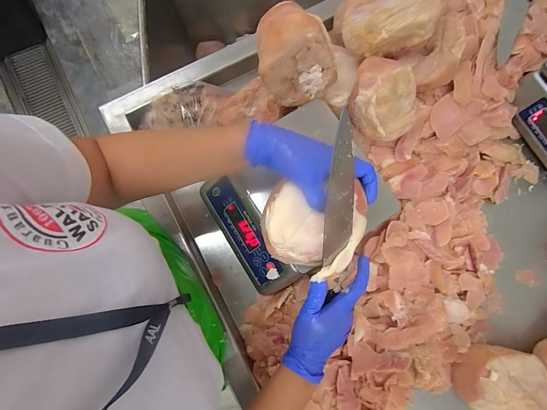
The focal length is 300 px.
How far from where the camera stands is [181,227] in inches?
21.13

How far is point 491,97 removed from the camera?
51.1 centimetres

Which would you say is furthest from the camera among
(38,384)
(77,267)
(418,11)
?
(418,11)

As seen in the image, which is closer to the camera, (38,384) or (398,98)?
(38,384)

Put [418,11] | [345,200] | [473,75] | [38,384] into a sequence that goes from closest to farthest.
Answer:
[38,384]
[345,200]
[418,11]
[473,75]

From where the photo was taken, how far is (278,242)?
0.36m

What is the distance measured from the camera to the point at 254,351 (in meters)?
0.49

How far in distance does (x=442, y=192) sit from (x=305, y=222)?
31.9 cm

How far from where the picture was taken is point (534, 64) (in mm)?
512

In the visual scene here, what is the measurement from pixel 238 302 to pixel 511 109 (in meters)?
0.63

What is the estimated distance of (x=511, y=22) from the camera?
20.52 inches

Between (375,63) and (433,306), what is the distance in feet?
1.35

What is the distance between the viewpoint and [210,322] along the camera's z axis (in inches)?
16.05

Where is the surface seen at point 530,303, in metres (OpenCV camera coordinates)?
(0.469, 0.180, 0.499)

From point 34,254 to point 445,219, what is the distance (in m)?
0.53

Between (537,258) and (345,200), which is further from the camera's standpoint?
(537,258)

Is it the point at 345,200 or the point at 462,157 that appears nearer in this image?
the point at 345,200

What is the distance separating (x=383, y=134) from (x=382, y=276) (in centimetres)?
24.4

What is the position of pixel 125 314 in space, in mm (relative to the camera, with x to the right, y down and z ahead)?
(-114, 86, 244)

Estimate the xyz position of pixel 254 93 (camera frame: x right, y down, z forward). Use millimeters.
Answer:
(-31, -195, 526)

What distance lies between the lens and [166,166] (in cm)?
34.7

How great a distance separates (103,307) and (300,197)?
8.65 inches

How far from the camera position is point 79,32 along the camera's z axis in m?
1.63
